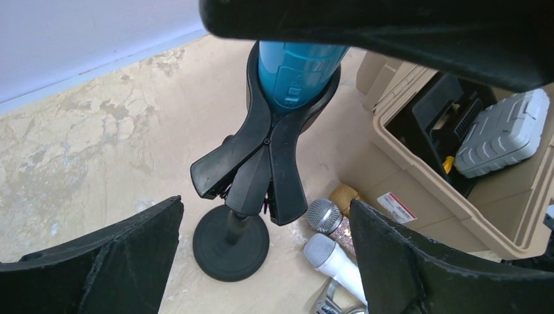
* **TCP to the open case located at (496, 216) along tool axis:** 0.119 m
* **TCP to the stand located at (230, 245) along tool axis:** 0.095 m
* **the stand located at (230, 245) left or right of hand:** left
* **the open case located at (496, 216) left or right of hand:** right
